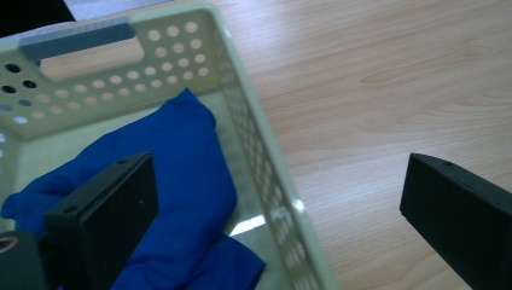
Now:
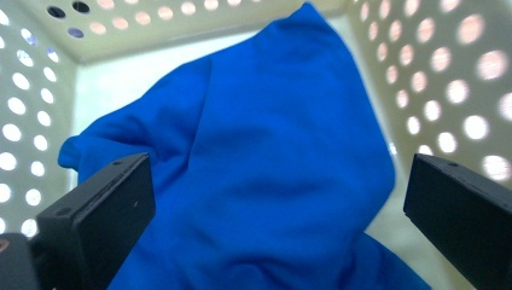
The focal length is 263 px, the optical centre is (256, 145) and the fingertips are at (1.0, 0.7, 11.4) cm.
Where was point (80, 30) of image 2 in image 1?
[24, 117]
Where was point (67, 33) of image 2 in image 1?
[13, 120]
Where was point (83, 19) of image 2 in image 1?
[28, 109]
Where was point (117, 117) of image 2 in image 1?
[50, 178]
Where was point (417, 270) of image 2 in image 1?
[262, 257]
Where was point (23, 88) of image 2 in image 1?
out of view
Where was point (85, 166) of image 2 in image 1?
[21, 215]
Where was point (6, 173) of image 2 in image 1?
out of view
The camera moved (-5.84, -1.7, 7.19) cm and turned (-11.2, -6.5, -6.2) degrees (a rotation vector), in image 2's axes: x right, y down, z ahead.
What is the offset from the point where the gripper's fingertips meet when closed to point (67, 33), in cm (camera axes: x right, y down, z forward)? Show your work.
In image 1: (13, 120)
Lens distortion: small, but the point shifts too little to triangulate reliably
Depth ≈ 16.7 cm
Right of the camera = (x - centre x) · depth / focal length = (67 - 256) · 16.7 / 263 = -12.0 cm
Down from the camera = (y - centre y) · depth / focal length = (33 - 145) · 16.7 / 263 = -7.1 cm
Offset = (right, down, depth) - fingertips = (-12.0, -7.1, 16.7) - (1.0, 0.7, 11.4) = (-13.0, -7.8, 5.3) cm
Between the fingers? no
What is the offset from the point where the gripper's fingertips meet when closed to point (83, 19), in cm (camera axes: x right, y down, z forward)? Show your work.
In image 1: (28, 109)
Lens distortion: small
Corrected for the turn = (28, 109) rotated by (11.2, 6.5, 6.2) degrees = (73, 38)
Disparity in y = 38 - 19 = 19 px
Pixels from centre = 38 - 145 = -107 px
Depth = (focal length · move down - pixels from centre · move ahead) / disparity = (263 · (-1.7) - (-107) · 7.19) / 19 = (-447.1 - (-769.33)) / 19 = 322.23 / 19 = 17.0 cm
Right of the camera = (x - centre x) · depth / focal length = (83 - 256) · 17.0 / 263 = -11.2 cm
Down from the camera = (y - centre y) · depth / focal length = (19 - 145) · 17.0 / 263 = -8.1 cm
Offset = (right, down, depth) - fingertips = (-11.2, -8.1, 17.0) - (1.0, 0.7, 11.4) = (-12.2, -8.8, 5.6) cm
Between the fingers? no
